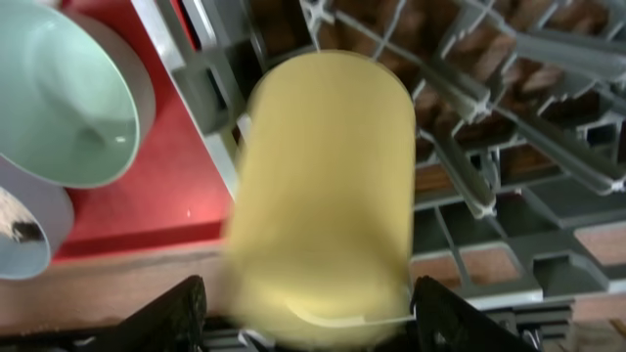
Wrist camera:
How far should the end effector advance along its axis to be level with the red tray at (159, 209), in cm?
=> Around 17.1 centimetres forward.
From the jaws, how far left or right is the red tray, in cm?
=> It's 13.5 centimetres left.
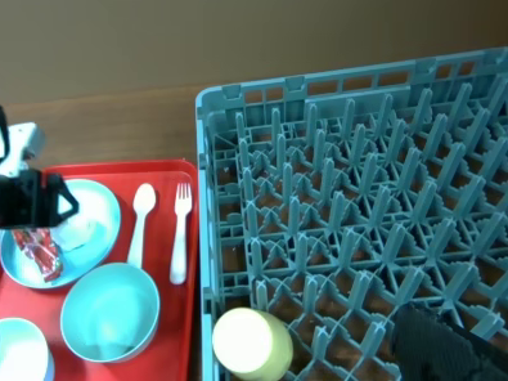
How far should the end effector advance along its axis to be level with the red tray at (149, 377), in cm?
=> Around 25.9 centimetres forward.
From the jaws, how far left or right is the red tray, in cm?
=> It's 5.3 centimetres left.
